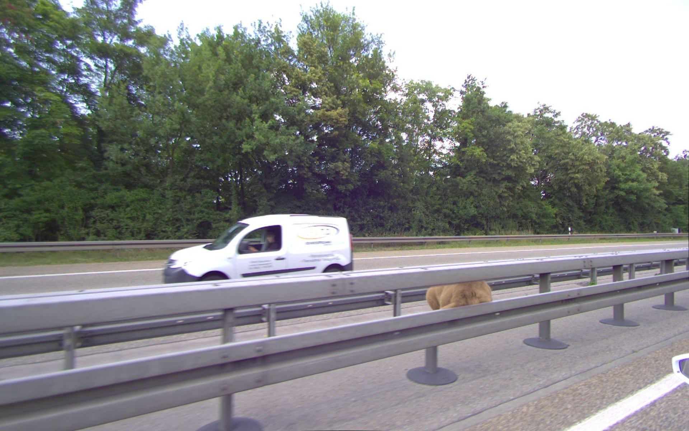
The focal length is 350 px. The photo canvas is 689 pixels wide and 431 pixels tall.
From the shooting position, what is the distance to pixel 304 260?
794cm

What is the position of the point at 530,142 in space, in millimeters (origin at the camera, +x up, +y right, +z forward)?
(6649, 16670, 32106)

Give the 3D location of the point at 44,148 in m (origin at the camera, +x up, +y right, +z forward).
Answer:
(2.82, -12.72, 14.86)

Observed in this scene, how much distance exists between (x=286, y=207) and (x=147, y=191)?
692 centimetres

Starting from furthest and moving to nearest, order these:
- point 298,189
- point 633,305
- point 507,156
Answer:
point 507,156, point 298,189, point 633,305

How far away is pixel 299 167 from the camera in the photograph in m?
18.2

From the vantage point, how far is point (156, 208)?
643 inches

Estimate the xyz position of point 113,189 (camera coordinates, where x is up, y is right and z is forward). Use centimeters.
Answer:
(126, -1077, 1631)

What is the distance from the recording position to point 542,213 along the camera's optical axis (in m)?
32.9

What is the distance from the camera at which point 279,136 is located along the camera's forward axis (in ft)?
52.8

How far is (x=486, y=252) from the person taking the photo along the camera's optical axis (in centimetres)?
1845

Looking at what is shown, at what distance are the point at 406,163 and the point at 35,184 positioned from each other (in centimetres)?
1850

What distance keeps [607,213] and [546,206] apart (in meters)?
12.0

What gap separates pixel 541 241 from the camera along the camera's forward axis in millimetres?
27223

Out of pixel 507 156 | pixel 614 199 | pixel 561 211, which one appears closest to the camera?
pixel 507 156

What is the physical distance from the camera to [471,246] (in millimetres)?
21588

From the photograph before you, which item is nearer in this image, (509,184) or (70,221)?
(70,221)

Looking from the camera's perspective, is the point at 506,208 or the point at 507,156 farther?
the point at 506,208

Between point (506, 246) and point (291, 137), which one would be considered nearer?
point (291, 137)

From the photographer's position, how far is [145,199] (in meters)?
16.4

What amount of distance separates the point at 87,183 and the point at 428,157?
25065 millimetres

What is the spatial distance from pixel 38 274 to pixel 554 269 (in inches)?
510

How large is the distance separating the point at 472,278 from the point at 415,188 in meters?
29.1
